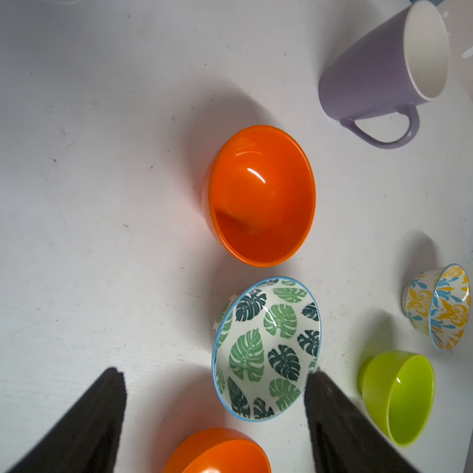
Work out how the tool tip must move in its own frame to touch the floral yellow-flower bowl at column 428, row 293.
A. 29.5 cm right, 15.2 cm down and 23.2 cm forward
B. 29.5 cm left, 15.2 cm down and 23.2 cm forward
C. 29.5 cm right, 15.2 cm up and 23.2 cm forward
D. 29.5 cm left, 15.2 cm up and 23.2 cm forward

A

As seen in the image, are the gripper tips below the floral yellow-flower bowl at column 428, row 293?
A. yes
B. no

A

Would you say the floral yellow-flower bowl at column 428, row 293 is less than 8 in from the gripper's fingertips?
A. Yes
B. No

B

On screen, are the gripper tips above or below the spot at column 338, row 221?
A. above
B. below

B

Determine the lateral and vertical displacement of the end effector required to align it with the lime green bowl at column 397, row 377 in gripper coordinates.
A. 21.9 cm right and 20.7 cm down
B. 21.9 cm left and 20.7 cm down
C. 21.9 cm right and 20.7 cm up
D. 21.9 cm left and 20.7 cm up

A

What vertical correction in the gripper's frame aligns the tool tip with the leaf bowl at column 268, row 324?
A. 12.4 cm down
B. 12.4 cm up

A

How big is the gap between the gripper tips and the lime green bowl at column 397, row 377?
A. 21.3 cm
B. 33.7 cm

B

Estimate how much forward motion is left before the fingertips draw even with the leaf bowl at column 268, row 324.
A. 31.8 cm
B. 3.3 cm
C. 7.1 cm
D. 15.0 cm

D

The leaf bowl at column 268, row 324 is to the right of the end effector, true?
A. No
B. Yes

B

